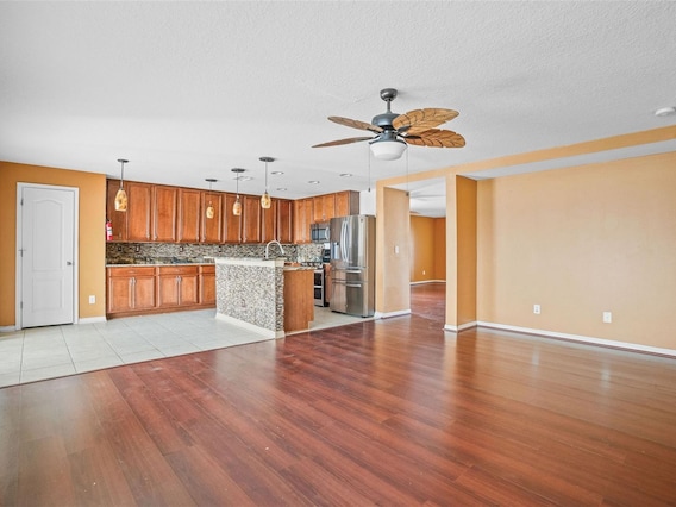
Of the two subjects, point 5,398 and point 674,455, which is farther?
point 5,398

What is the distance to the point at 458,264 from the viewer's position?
211 inches

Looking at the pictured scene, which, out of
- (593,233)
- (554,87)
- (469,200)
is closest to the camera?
(554,87)

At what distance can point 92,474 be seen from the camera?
1949 millimetres

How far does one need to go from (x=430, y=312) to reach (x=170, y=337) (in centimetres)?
441

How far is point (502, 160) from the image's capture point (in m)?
4.79

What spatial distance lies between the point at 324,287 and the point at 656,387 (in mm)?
5284

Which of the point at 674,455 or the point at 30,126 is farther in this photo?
the point at 30,126

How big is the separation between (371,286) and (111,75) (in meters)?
4.84

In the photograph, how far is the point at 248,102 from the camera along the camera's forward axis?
3113 millimetres

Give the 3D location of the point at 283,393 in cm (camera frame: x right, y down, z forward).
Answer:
(-44, 113, 303)

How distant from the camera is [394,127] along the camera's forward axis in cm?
279

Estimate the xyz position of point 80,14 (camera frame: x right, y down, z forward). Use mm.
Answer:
(-1334, -1236, 1956)

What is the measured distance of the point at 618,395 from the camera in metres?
2.98

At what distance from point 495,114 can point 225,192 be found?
18.4 feet

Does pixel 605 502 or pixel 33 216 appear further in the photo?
pixel 33 216

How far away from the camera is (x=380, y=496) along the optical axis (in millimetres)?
1765

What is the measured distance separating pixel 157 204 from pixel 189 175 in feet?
3.97

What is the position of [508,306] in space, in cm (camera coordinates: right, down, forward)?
(250, 77, 546)

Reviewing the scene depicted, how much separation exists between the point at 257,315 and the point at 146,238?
9.82 ft

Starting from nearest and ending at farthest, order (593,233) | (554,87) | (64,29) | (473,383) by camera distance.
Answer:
1. (64,29)
2. (554,87)
3. (473,383)
4. (593,233)

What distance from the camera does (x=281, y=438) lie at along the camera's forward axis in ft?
7.60

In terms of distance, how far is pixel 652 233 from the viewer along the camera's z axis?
13.8 ft
